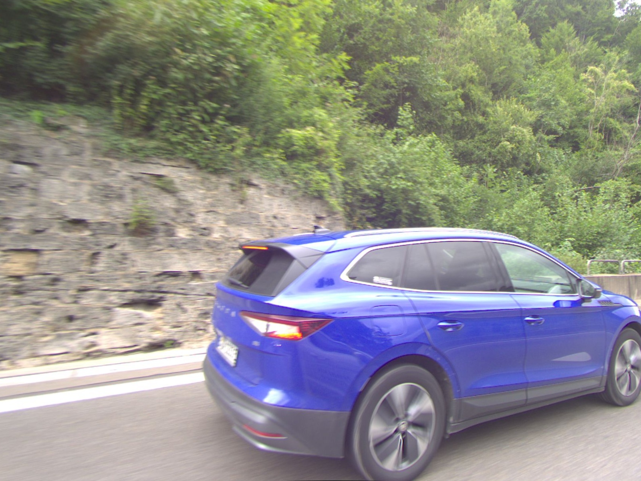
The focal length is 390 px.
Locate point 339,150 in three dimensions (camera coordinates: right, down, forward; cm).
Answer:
(42, -191, 873)

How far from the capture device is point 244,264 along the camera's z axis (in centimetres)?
226

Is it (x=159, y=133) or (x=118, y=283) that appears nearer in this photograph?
(x=118, y=283)

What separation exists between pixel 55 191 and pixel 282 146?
369 cm

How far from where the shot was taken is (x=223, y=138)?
7183 millimetres

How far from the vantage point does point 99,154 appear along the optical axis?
6067mm

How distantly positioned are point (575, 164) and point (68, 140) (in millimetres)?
34023

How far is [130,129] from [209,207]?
170 cm

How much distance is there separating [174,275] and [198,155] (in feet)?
17.1

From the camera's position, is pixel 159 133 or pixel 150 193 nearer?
pixel 150 193

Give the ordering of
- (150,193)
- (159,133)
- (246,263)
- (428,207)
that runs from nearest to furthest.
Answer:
(246,263) < (150,193) < (159,133) < (428,207)

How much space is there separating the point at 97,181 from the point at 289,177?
311cm

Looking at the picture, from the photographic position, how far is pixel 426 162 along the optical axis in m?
12.0

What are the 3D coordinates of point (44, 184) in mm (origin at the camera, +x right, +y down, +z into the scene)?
(-3803, -735, 5647)

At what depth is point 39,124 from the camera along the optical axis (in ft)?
19.5

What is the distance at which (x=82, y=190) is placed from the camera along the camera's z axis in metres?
5.80

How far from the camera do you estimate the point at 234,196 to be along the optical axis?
6.85 meters

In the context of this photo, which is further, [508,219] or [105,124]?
[508,219]

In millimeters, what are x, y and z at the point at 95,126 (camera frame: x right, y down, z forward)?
(-3437, -1674, 6224)

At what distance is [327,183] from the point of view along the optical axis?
7816 millimetres

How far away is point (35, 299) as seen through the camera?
203 inches

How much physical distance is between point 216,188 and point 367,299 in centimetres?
492

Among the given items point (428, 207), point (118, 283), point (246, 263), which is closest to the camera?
point (118, 283)
